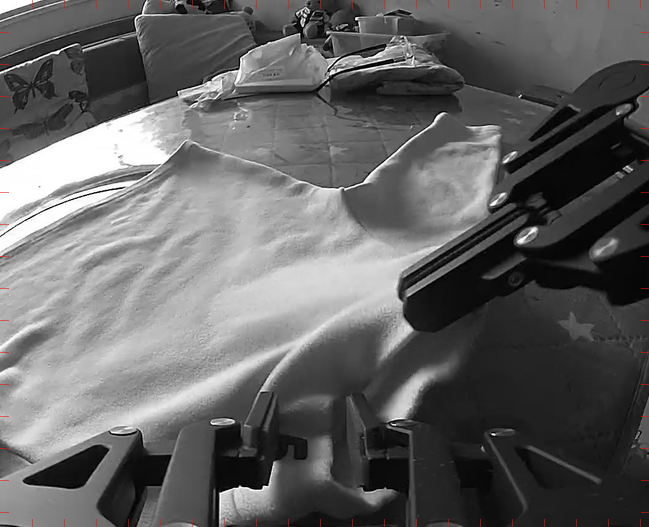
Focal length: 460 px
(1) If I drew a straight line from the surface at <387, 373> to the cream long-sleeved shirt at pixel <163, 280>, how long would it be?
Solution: The distance is about 16.0 centimeters.
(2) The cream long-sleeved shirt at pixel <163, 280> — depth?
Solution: It's about 26.9 centimeters away.
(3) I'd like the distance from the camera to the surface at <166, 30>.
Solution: Its depth is about 184.0 centimeters.
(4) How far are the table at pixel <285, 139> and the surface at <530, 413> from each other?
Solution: Approximately 37.3 centimeters.
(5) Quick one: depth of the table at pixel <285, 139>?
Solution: That's 46.7 centimeters.
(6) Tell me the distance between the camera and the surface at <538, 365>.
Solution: Looks like 20.0 centimeters.
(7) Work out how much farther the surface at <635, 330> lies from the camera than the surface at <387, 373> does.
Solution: 3.9 centimeters, approximately.
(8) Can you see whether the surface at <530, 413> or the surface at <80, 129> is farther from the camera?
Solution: The surface at <80, 129>.
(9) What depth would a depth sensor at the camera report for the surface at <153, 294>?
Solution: 25.8 centimeters from the camera.
